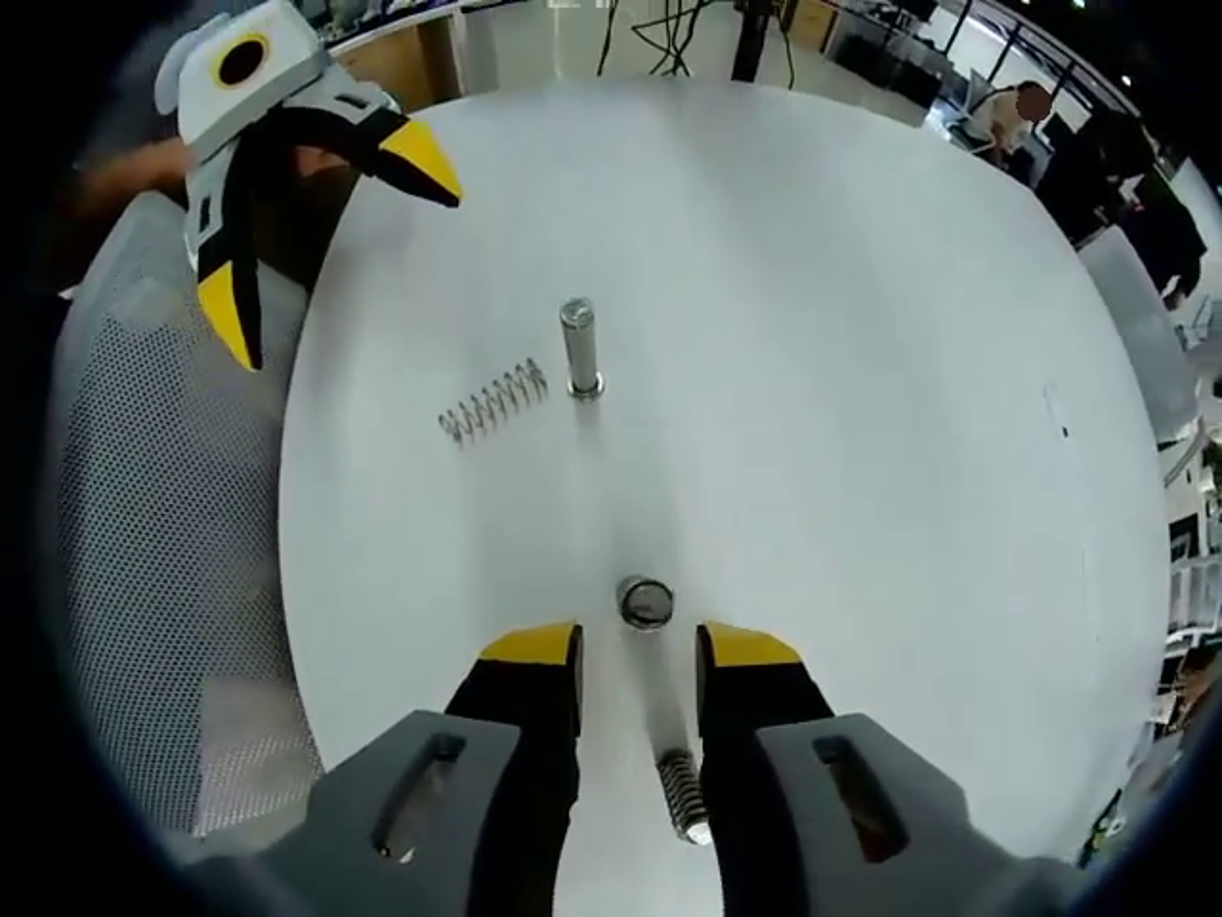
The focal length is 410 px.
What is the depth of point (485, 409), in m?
0.184
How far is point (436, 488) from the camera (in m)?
0.172
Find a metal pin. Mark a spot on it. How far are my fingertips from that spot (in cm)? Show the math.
Where the fingertips would meet: pixel (639, 635), depth ≈ 12.5 cm
Metal pin: pixel (646, 604), depth ≈ 15.7 cm
Forward = object depth − fingertip depth = 15.7 − 12.5 = 3.2 cm
Right of the fingertips ≈ 0.4 cm
Down from the fingertips ≈ 0.1 cm
Straight-line distance = √(forward² + right² + down²) = √(3.2² + 0.4² + 0.1²) = 3.2 cm
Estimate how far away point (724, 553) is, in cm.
16.8
